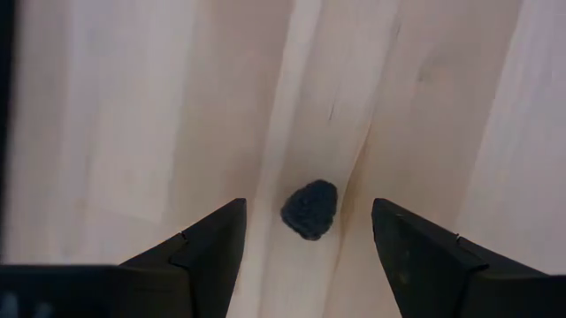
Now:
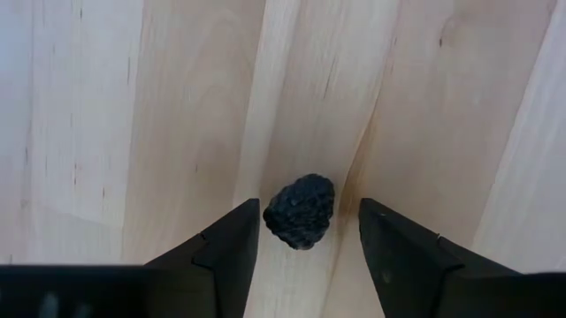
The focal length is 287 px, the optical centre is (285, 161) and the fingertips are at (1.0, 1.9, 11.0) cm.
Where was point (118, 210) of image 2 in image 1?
[158, 209]
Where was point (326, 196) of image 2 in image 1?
[331, 198]
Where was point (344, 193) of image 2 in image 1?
[346, 196]
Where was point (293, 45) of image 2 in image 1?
[305, 78]
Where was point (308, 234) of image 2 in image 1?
[316, 227]
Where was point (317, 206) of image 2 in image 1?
[323, 205]
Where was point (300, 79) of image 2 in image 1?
[310, 105]
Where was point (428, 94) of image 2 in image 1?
[411, 119]
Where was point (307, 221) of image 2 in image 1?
[315, 216]
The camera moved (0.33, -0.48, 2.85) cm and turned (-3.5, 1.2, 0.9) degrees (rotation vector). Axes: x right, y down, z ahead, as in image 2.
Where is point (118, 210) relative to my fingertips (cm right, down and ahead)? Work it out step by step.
In image 1: (158, 209)
Lens distortion: small
Corrected for the turn = (158, 209) rotated by (3.5, -1.2, -0.9) degrees = (153, 194)
Shift in x = 153 - 118 = 35 px
Pixels from centre = 153 - 285 = -132 px
Depth = (focal length · move right - pixels from centre · move ahead) / shift = (287 · 0.33 - (-132) · 2.85) / 35 = (94.71 - (-376.2)) / 35 = 470.91 / 35 = 13.5 cm
Right of the camera = (x - centre x) · depth / focal length = (118 - 285) · 13.5 / 287 = -7.9 cm
Down from the camera = (y - centre y) · depth / focal length = (210 - 161) · 13.5 / 287 = 2.3 cm
Offset = (right, down, depth) - fingertips = (-7.9, 2.3, 13.5) - (1.0, 1.9, 11.0) = (-8.9, 0.4, 2.5) cm
Would the fingertips close on that exact spot? no
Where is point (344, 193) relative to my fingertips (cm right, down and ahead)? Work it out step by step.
In image 1: (346, 196)
Lens distortion: small
Corrected for the turn = (346, 196) rotated by (3.5, -1.2, -0.9) degrees = (340, 177)
Shift in y = 177 - 193 = -16 px
Pixels from centre = 177 - 161 = 16 px
Depth = (focal length · move down - pixels from centre · move ahead) / shift = (287 · (-0.48) - 16 · 2.85) / (-16) = (-137.76 - 45.6) / (-16) = -183.36 / (-16) = 11.5 cm
Right of the camera = (x - centre x) · depth / focal length = (344 - 285) · 11.5 / 287 = 2.4 cm
Down from the camera = (y - centre y) · depth / focal length = (193 - 161) · 11.5 / 287 = 1.3 cm
Offset = (right, down, depth) - fingertips = (2.4, 1.3, 11.5) - (1.0, 1.9, 11.0) = (1.4, -0.6, 0.5) cm
Would the fingertips close on that exact spot? maybe
